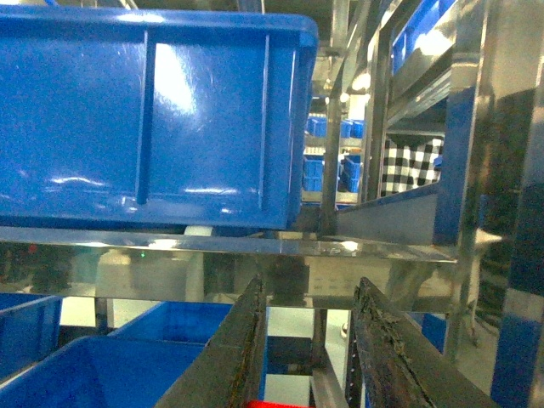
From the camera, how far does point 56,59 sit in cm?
27.5

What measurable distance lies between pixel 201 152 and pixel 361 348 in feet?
0.733

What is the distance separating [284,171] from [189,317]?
0.891 metres

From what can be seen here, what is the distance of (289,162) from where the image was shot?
280mm

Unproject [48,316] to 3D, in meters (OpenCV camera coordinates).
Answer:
(-0.676, 0.308, 1.004)

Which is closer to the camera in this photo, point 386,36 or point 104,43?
point 104,43

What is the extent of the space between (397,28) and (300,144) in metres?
0.658

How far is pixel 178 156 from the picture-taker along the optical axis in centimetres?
27.8

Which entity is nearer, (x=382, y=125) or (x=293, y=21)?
(x=293, y=21)

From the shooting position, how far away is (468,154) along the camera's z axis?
0.214 m

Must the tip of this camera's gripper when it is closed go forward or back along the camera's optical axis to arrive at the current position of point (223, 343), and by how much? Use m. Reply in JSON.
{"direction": "back", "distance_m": 0.029}

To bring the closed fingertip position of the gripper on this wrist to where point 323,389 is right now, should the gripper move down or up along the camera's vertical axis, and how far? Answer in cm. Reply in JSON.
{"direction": "down", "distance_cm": 42.7}

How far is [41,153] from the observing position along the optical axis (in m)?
0.279

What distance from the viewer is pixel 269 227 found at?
280mm

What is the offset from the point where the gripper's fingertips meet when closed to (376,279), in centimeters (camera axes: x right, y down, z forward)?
(5.7, 2.2, 12.6)

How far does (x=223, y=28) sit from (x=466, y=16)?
17.1 cm

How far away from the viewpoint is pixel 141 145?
26.9 centimetres

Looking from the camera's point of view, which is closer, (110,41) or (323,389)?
(110,41)

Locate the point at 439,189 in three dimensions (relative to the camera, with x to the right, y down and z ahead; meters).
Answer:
(0.119, -0.017, 0.251)

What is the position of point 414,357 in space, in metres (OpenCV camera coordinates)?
(0.028, 0.029, 0.069)

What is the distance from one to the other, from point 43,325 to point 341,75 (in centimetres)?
107.0

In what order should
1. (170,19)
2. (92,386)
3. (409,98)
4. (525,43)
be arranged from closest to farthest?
1. (525,43)
2. (170,19)
3. (92,386)
4. (409,98)

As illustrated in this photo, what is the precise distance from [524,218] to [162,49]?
0.287m

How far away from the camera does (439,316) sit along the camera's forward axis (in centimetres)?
23.8

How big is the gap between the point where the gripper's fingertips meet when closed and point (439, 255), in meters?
0.171

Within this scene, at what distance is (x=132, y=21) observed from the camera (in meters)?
0.264

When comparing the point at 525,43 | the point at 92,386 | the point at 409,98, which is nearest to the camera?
the point at 525,43
